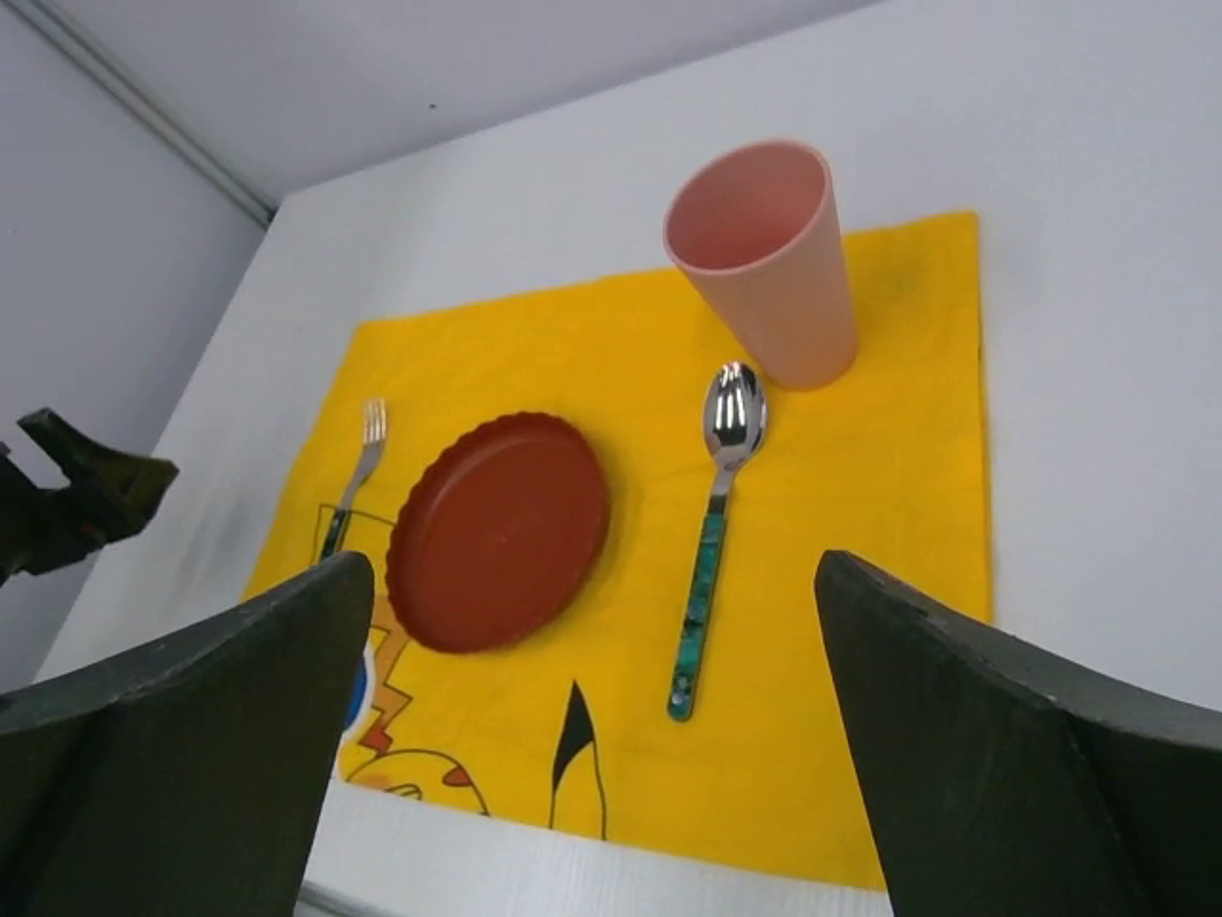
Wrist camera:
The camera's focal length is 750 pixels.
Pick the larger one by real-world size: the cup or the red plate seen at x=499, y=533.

red plate

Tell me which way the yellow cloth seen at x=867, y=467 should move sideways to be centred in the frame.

left

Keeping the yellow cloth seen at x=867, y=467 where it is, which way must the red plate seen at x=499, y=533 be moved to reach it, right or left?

right

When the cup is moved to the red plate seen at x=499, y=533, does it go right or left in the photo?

left

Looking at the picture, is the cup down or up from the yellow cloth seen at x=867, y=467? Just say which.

up

